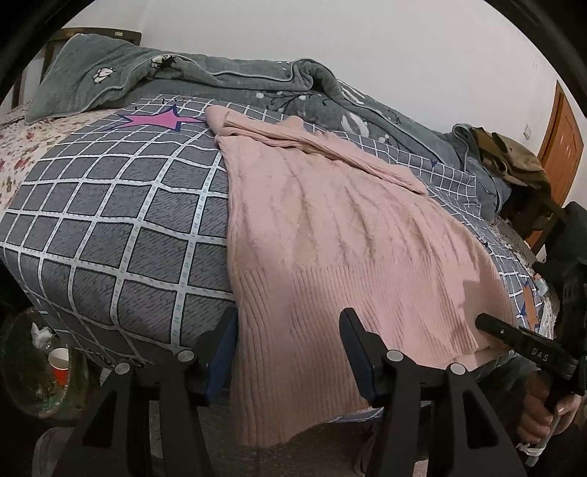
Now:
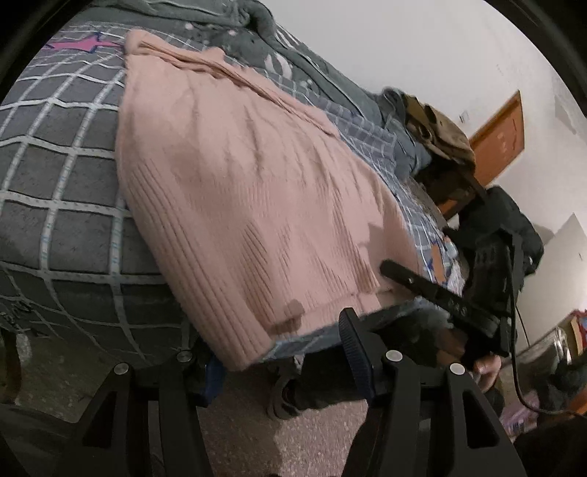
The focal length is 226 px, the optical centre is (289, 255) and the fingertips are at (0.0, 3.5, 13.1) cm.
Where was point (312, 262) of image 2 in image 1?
[422, 335]
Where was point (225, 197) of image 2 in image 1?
[345, 286]
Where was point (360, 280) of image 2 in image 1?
[461, 343]
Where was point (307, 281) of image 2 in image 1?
[417, 353]
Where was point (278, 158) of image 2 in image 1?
[384, 238]
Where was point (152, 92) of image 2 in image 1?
[257, 179]
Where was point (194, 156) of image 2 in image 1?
[312, 247]
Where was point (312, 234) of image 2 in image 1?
[420, 307]
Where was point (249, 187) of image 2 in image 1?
[365, 272]
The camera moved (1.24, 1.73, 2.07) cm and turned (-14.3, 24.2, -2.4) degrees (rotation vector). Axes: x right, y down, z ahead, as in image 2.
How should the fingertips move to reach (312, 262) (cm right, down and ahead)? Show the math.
Same point in image 1: (422, 335)
Lens distortion: too large to triangulate
Depth ≈ 16.5 cm
Right of the camera = (x - centre x) * depth / focal length = (312 - 289) * 16.5 / 226 = 1.7 cm
Down from the camera = (y - centre y) * depth / focal length = (262 - 255) * 16.5 / 226 = 0.5 cm
From the fingertips = (right, down, depth) - fingertips = (1.7, 0.5, 16.5) - (0.0, 3.5, 13.1) = (1.7, -3.0, 3.4) cm
Between the fingers? no
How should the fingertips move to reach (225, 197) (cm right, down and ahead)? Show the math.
Same point in image 1: (345, 286)
Lens distortion: too large to triangulate
Depth ≈ 13.1 cm
Right of the camera ≈ -3.9 cm
Down from the camera ≈ -3.5 cm
From the fingertips = (right, down, depth) - fingertips = (-3.9, -3.5, 13.1) - (0.0, 3.5, 13.1) = (-3.9, -7.0, 0.0) cm
Between the fingers? no
